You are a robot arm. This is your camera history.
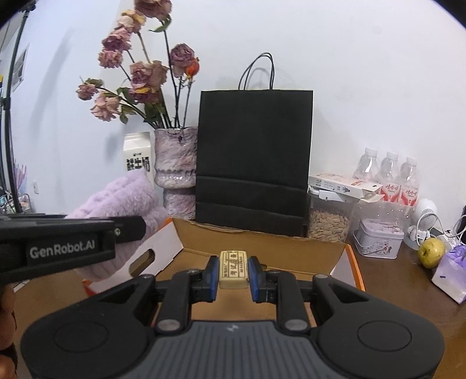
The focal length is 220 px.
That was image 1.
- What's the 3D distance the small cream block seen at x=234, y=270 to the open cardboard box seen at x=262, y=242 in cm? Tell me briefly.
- Roughly 25.3 cm in a straight line.
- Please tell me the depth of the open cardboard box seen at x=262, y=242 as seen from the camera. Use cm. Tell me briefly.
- Roughly 36.5 cm from the viewpoint.
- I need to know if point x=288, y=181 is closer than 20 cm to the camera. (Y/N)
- N
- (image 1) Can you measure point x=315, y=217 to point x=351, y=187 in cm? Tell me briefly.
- Around 11.1 cm.
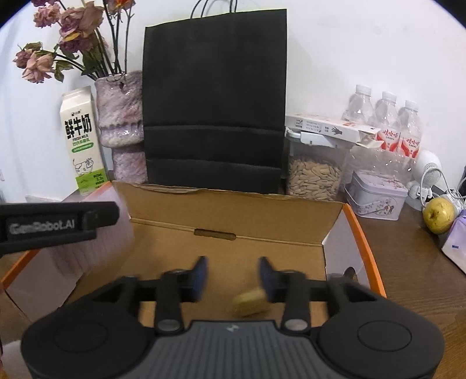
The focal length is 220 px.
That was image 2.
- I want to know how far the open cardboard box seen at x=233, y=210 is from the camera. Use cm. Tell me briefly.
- About 26.9 cm from the camera.
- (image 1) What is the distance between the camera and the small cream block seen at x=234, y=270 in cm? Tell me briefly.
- Approximately 11.8 cm.
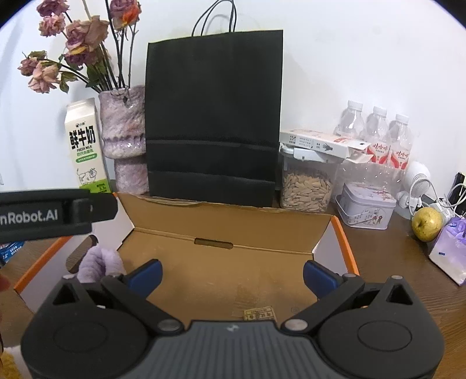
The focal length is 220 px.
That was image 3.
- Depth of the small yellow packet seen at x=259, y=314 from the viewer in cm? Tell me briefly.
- 20.2 cm, roughly.
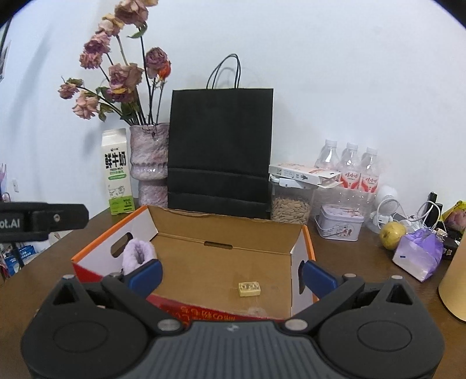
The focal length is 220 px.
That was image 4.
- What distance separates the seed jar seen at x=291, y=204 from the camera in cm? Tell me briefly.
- Depth: 50.1 cm.
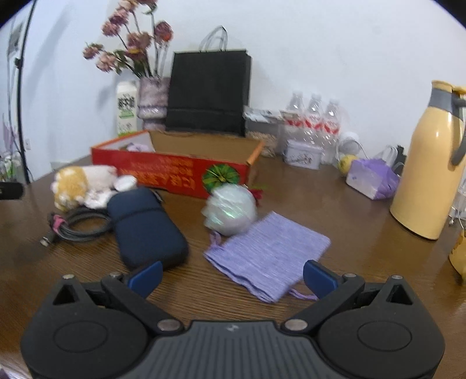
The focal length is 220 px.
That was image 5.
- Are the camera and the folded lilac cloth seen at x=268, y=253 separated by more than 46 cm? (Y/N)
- N
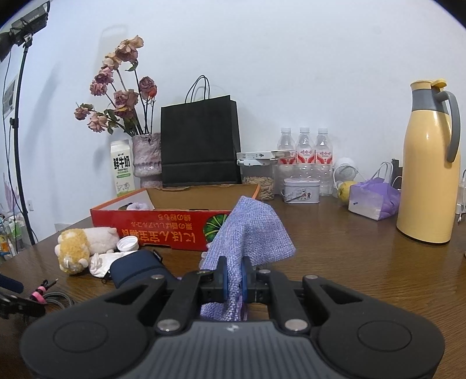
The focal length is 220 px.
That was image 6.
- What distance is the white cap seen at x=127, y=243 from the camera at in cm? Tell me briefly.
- Close to 34.4 cm.
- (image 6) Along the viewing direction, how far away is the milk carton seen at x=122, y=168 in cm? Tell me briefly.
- Depth: 66.4 cm.
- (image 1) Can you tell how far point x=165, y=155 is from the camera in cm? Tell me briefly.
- Roughly 48.0 cm.
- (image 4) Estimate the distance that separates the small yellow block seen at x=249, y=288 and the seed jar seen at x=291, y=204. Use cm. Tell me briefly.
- About 26.0 cm.
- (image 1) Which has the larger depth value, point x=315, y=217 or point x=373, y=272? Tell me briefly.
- It's point x=315, y=217.
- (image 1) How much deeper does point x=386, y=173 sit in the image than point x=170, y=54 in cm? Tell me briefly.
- Roughly 10.3 cm.
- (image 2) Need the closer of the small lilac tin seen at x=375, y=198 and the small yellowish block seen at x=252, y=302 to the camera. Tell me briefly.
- Closer: the small yellowish block
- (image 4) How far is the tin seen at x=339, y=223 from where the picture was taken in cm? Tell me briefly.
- Estimated at 46.0 cm.
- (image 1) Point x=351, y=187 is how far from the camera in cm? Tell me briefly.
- That's 37.1 cm.
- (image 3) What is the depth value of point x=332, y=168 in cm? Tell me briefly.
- Approximately 35.2 cm.
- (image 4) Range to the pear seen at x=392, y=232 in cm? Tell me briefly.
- It's 40.3 cm away.
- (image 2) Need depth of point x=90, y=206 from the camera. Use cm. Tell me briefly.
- Around 9.2 cm.
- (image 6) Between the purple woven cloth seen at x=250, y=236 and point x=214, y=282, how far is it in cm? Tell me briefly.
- Straight line: 8.4 cm.
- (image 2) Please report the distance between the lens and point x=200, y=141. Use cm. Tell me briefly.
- That's 34.9 cm.
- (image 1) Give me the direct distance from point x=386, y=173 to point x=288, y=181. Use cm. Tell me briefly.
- It comes to 27.1 cm.
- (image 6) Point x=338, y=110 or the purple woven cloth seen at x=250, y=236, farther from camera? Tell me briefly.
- The farther one is point x=338, y=110.
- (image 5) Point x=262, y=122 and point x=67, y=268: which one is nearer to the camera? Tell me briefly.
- point x=67, y=268
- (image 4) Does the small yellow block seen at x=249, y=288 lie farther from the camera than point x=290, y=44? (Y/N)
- N
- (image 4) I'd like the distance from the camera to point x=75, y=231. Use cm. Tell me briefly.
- Close to 43.7 cm.
